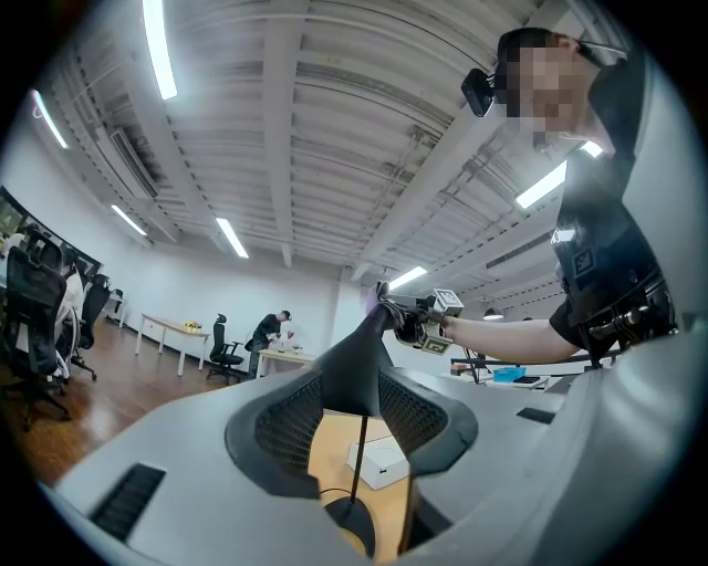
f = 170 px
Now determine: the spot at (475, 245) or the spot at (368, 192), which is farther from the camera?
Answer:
The spot at (475, 245) is more distant.
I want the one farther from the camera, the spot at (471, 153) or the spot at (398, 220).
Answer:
That would be the spot at (398, 220).
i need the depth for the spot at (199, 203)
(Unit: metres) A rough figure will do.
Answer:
Maybe 2.1 m.
